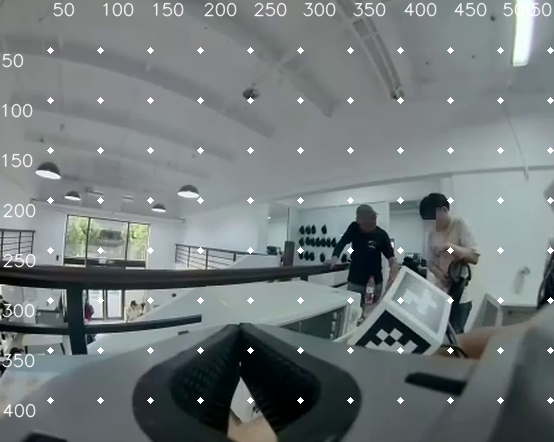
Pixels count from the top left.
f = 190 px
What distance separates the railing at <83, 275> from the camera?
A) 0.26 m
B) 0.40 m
B)
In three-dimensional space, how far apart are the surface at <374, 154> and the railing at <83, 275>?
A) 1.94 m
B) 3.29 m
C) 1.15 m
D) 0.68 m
B)
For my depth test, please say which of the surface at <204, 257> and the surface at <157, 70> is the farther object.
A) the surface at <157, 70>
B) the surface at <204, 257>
B)
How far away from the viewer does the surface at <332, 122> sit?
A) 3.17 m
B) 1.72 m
A)
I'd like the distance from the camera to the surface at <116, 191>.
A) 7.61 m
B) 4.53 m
B)
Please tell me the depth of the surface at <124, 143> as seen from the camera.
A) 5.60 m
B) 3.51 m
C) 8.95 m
B)
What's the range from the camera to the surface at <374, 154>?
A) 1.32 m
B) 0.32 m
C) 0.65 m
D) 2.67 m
D)
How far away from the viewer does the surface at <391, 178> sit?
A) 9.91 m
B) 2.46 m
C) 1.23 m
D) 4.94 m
B)
